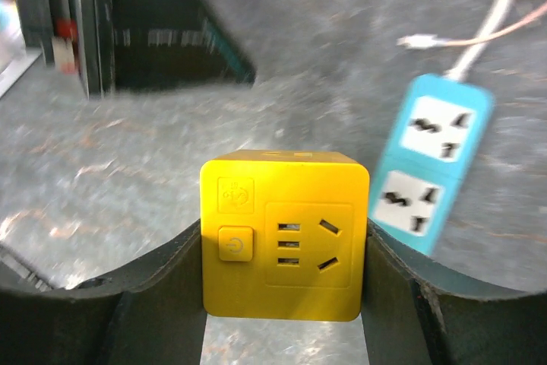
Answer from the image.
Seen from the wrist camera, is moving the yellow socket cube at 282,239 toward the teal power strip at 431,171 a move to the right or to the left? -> right
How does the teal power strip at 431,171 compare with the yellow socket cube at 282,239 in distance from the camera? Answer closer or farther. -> farther
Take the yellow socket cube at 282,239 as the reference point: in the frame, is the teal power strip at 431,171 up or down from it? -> up
